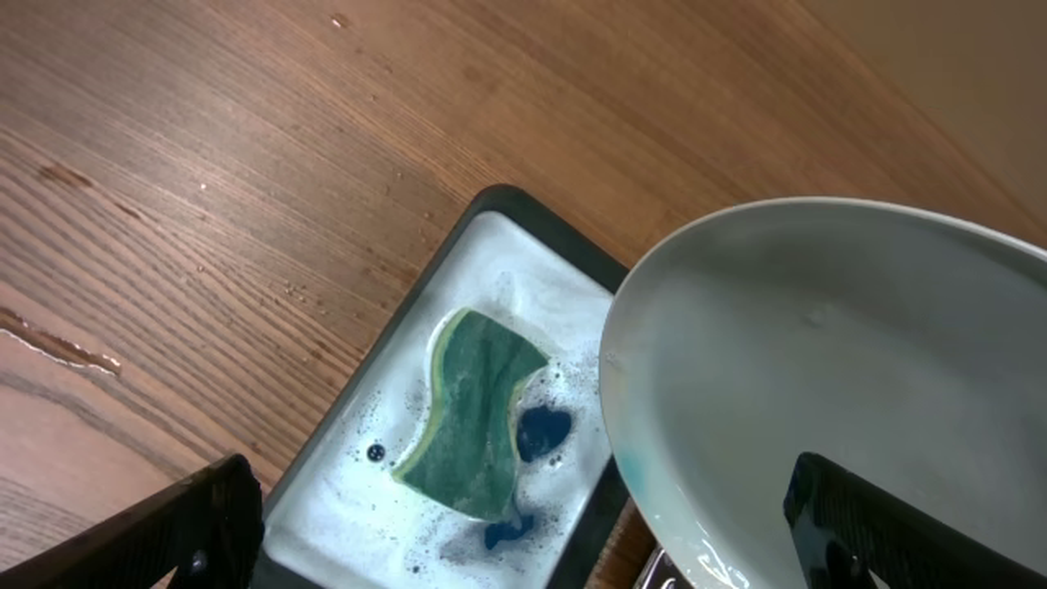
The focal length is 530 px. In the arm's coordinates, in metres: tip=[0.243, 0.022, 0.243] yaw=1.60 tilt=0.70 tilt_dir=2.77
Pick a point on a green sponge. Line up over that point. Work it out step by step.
Green sponge: at (460, 465)
Going straight down, the gripper lands at: (395, 417)
Gap right in the picture ≈ 0.041 m
Gap up in the picture ≈ -0.029 m
Picture right, in the arm's axes = (cos(yaw), sin(yaw)) = (cos(1.60), sin(1.60)) = (-0.029, 1.000)
Picture up, in the arm's axes = (-sin(yaw), cos(yaw)) = (-1.000, -0.029)
Move = gap right * picture right + gap up * picture up = 0.041 * (-0.029, 1.000) + (-0.029) * (-1.000, -0.029) = (0.028, 0.042) m
New position = tip + move = (0.243, 0.022) + (0.028, 0.042) = (0.271, 0.064) m
Distance to move = sqrt(0.028^2 + 0.042^2) = 0.050 m
Lined up already (within 0.02 m)? 0.050 >= 0.02, so no
